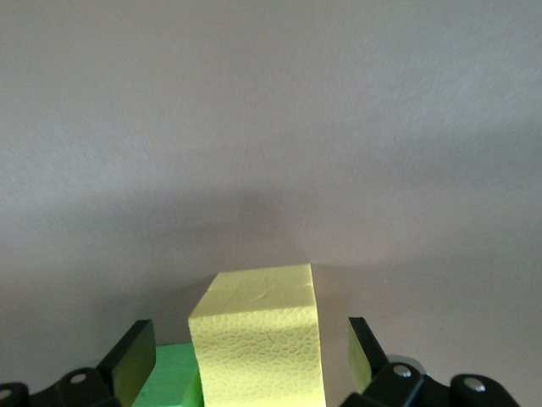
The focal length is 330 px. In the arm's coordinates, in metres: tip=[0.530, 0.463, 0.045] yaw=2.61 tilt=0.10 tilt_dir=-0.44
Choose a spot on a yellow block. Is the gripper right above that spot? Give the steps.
Yellow block: at (258, 339)
Going straight down, the gripper lands at: (251, 324)
Offset right in the image: about 0.006 m
Offset up in the image: about 0.002 m
Image right, in the arm's axes = (cos(yaw), sin(yaw)) = (cos(2.61), sin(2.61)) = (-0.862, 0.507)
Image up, in the arm's axes = (-sin(yaw), cos(yaw)) = (-0.507, -0.862)
Move = offset right * image right + offset up * image up = 0.006 * (-0.862, 0.507) + 0.002 * (-0.507, -0.862) = (-0.006, 0.001) m
Goal = tip + move = (0.530, 0.463) + (-0.006, 0.001) = (0.524, 0.464) m
Distance to move = sqrt((-0.006)^2 + 0.001^2) = 0.006 m
Lined up (within 0.02 m)? 0.006 < 0.02, so yes
